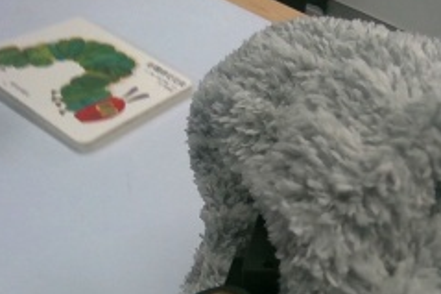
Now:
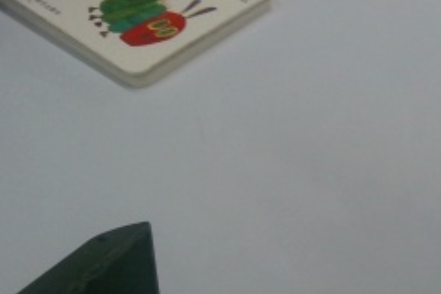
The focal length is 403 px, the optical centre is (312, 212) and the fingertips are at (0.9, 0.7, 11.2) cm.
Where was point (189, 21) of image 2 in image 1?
[127, 104]
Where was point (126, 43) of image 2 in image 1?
[78, 120]
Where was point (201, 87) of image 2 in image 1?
[132, 154]
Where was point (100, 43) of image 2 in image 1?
[59, 120]
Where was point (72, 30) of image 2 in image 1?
[38, 109]
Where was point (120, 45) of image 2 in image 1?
[74, 121]
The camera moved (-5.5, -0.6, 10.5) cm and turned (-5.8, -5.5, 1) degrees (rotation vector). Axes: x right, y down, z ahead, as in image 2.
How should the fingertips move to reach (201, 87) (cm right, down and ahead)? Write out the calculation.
Same point in image 1: (132, 154)
Lens distortion: small
Without the rotation = (132, 154) rotated by (5.8, 5.5, -1) degrees = (172, 117)
Shift in y = 117 - 87 = 30 px
Pixels from centre = 117 - 212 = -95 px
Depth = (focal length * move down - pixels from centre * move ahead) / shift = (403 * (-0.6) - (-95) * 10.5) / 30 = (-241.8 - (-997.5)) / 30 = 755.7 / 30 = 25.2 cm
Right of the camera = (x - centre x) * depth / focal length = (201 - 312) * 25.2 / 403 = -6.9 cm
Down from the camera = (y - centre y) * depth / focal length = (87 - 212) * 25.2 / 403 = -7.8 cm
Offset = (right, down, depth) - fingertips = (-6.9, -7.8, 25.2) - (0.9, 0.7, 11.2) = (-7.8, -8.5, 14.0) cm
Would closing now pinch that exact spot? no
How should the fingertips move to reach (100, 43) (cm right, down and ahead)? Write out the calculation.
Same point in image 1: (59, 120)
Lens distortion: small
Without the rotation = (59, 120) rotated by (5.8, 5.5, -1) degrees = (102, 86)
Shift in y = 86 - 43 = 43 px
Pixels from centre = 86 - 212 = -126 px
Depth = (focal length * move down - pixels from centre * move ahead) / shift = (403 * (-0.6) - (-126) * 10.5) / 43 = (-241.8 - (-1323)) / 43 = 1081.2 / 43 = 25.1 cm
Right of the camera ~ -13.4 cm
Down from the camera ~ -10.6 cm
Offset = (right, down, depth) - fingertips = (-13.4, -10.6, 25.1) - (0.9, 0.7, 11.2) = (-14.3, -11.3, 13.9) cm
Would closing now pinch that exact spot? no
